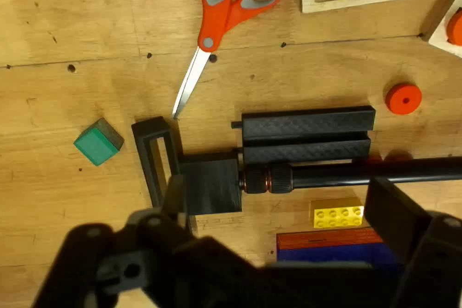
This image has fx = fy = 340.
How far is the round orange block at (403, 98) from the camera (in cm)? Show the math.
Physical size: about 3.9 cm
Endpoints: (396, 84), (411, 113)
Size in the image = sqrt((411 - 396)^2 + (113 - 84)^2) = 33 px
Distance from the camera = focal length * physical size / size in the image = 340 * 3.9 / 33 = 40.2 cm
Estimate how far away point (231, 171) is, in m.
0.411
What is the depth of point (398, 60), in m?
0.373
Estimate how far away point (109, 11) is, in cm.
35.0
